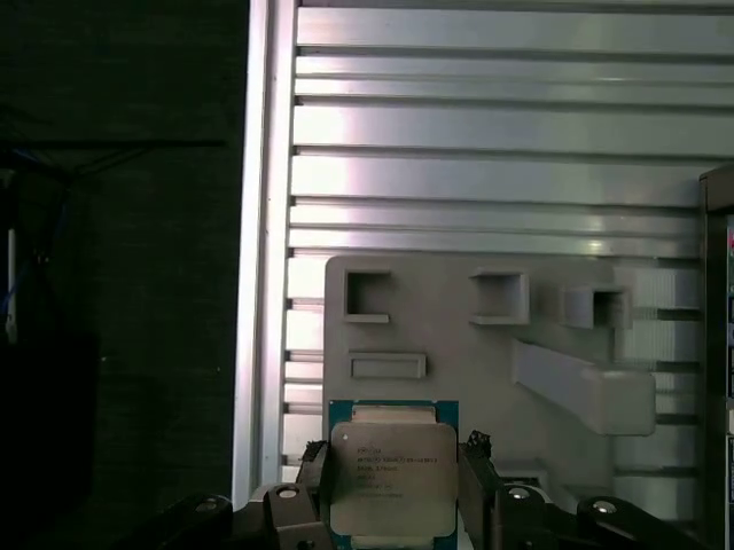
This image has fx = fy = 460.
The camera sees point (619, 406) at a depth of 199 millimetres.
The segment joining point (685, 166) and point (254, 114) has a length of 336 millimetres.
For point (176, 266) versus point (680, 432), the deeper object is point (176, 266).
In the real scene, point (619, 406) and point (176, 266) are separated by 1174 millimetres, point to point.
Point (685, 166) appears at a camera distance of 346 millimetres.
